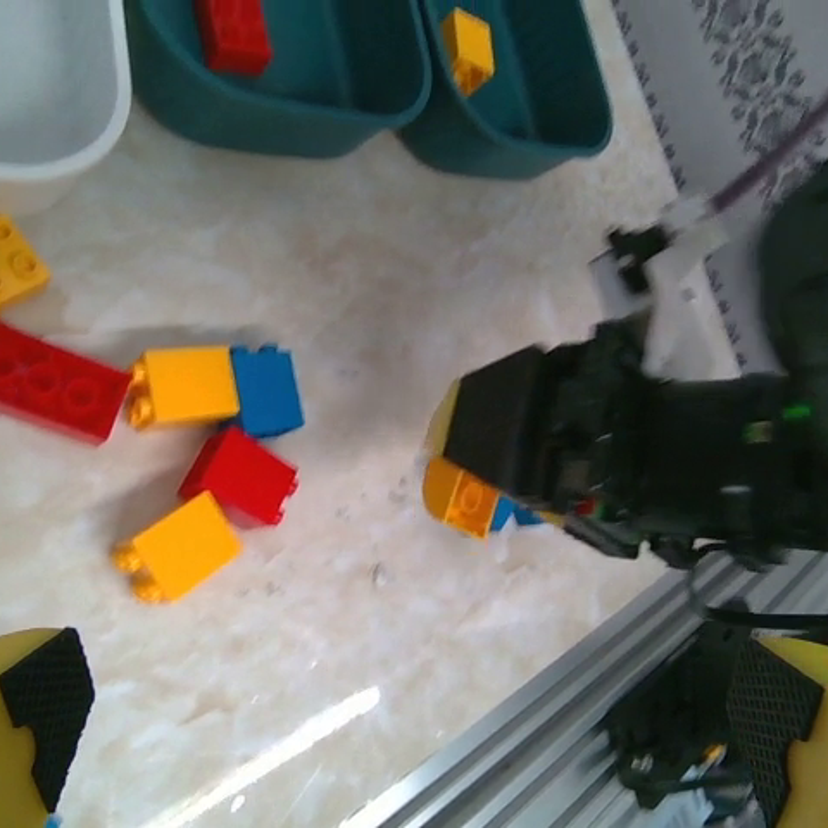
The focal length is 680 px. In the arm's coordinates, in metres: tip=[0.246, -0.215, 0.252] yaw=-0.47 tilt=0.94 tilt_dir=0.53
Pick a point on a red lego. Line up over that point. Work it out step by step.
Red lego: at (4, 370)
Spot straight below the gripper: (61, 634)
Offset right in the image ~ -0.039 m
Offset up in the image ~ 0.100 m
Image right, in the arm's axes = (cos(yaw), sin(yaw)) = (cos(-0.47), sin(-0.47)) = (0.892, -0.453)
Image up, in the arm's axes = (-sin(yaw), cos(yaw)) = (0.453, 0.892)
Move = offset right * image right + offset up * image up = -0.039 * (0.892, -0.453) + 0.100 * (0.453, 0.892) = (0.011, 0.107) m
New position = tip + move = (0.246, -0.215) + (0.011, 0.107) = (0.257, -0.108) m
Length of the move = sqrt(0.011**2 + 0.107**2) = 0.108 m
Lined up already (within 0.02 m)? 0.108 >= 0.02, so no
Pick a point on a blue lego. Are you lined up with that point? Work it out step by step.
Blue lego: at (271, 413)
Spot straight below the gripper: (61, 634)
Offset right in the image ~ 0.072 m
Offset up in the image ~ 0.101 m
Image right, in the arm's axes = (cos(yaw), sin(yaw)) = (cos(-0.47), sin(-0.47)) = (0.892, -0.453)
Image up, in the arm's axes = (-sin(yaw), cos(yaw)) = (0.453, 0.892)
Move = offset right * image right + offset up * image up = 0.072 * (0.892, -0.453) + 0.101 * (0.453, 0.892) = (0.110, 0.057) m
New position = tip + move = (0.246, -0.215) + (0.110, 0.057) = (0.356, -0.158) m
Length of the move = sqrt(0.110**2 + 0.057**2) = 0.124 m
Lined up (within 0.02 m)? 0.124 >= 0.02, so no
